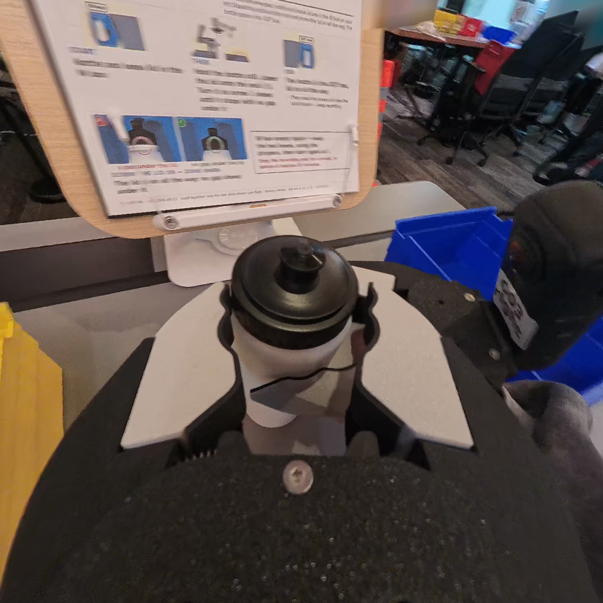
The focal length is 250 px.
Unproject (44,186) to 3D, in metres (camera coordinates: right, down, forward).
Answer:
(-1.433, -0.642, 1.411)

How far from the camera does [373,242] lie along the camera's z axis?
1.602 feet

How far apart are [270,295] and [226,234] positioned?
0.35 meters

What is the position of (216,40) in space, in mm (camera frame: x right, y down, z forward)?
(-76, -233, 226)

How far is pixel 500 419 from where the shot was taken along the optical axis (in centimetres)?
6.3

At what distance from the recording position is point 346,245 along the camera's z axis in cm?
47.3

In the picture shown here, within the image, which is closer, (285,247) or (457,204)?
(285,247)

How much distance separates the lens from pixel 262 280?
0.12 metres

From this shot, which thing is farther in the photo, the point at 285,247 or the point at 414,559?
the point at 285,247

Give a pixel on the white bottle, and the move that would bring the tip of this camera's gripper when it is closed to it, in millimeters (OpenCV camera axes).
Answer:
(277, 368), offset (-11, 45, -10)

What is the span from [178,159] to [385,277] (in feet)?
0.73

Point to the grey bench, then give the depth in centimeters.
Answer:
[408, 202], 60.0 centimeters

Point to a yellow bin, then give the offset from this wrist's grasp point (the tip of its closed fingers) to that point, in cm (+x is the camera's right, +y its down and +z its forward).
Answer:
[23,391], offset (-21.4, 8.0, 5.2)

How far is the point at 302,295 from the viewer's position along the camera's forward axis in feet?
0.38

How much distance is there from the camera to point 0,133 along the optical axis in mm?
1644

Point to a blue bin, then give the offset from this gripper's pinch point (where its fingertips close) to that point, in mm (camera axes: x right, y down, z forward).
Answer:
(457,248), offset (293, -90, 331)

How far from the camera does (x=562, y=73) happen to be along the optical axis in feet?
7.48

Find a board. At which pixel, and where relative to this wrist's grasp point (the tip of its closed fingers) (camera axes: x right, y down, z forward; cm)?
[202, 107], offset (-9.2, -17.3, 9.5)

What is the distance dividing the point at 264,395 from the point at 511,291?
0.14m

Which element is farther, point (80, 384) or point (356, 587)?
point (80, 384)

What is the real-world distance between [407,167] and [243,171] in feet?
8.22

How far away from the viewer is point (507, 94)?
6.939ft
